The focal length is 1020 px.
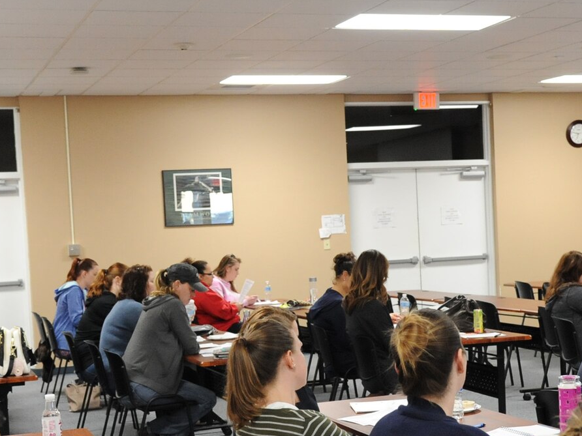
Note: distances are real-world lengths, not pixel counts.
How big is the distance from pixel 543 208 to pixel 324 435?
10.2m

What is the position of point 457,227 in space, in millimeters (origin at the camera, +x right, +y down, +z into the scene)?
(2082, 112, 12699)

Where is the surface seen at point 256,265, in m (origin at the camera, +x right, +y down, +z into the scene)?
(-0.40, 0.55, 11.87)

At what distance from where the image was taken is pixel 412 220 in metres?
12.6

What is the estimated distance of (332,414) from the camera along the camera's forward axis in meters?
4.39

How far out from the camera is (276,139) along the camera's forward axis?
11922mm

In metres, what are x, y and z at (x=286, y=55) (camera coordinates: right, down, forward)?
(-0.03, -1.39, 8.96)

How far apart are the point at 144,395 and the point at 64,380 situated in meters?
4.66

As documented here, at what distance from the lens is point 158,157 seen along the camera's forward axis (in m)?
11.6

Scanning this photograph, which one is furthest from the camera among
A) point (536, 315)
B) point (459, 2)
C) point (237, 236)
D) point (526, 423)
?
point (237, 236)

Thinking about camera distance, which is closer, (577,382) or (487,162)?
(577,382)

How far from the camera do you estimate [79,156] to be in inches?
448

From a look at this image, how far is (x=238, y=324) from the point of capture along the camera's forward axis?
8931mm

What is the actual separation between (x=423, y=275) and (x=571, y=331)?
18.4ft

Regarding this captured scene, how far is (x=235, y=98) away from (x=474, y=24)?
444 centimetres

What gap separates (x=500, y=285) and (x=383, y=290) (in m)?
6.06

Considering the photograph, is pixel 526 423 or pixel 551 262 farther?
pixel 551 262

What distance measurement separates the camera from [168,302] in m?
6.57

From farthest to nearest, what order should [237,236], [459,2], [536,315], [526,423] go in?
1. [237,236]
2. [536,315]
3. [459,2]
4. [526,423]

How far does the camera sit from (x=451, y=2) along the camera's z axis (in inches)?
273

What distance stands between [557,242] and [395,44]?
514 cm

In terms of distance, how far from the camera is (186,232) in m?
11.7

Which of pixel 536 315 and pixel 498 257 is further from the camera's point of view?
pixel 498 257
